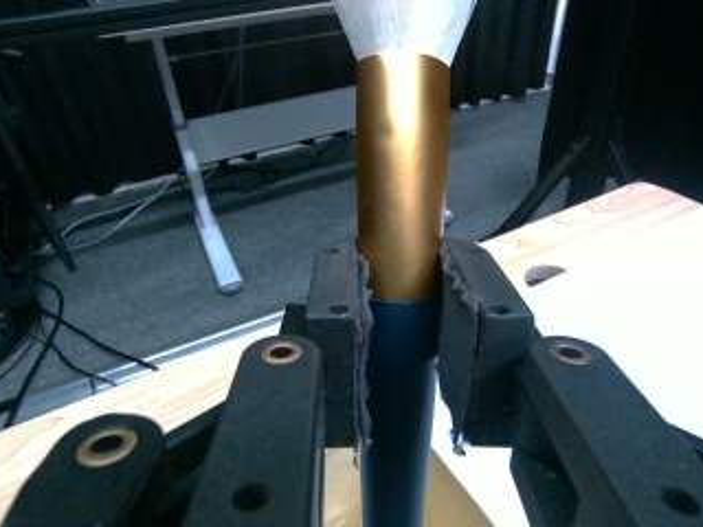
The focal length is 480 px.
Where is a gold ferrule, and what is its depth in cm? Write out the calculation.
Location: (403, 80)
Edge pixels: (403, 53), (403, 299)
Size in the image = 299 - 53 = 246 px
Actual size: about 4.6 cm
Distance from the camera = focal length * actual size / size in the image = 480 * 4.6 / 246 = 9.0 cm
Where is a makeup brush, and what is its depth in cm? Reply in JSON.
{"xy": [403, 31], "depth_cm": 8.7}
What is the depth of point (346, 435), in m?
0.081
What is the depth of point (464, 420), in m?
0.078
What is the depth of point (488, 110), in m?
2.493
